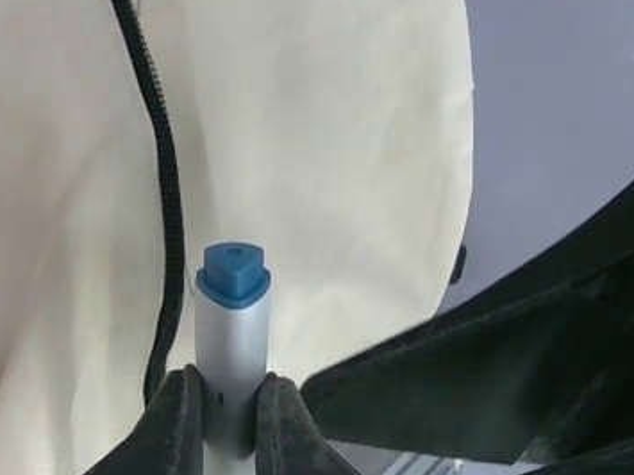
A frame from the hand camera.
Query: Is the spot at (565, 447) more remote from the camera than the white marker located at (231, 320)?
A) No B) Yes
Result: B
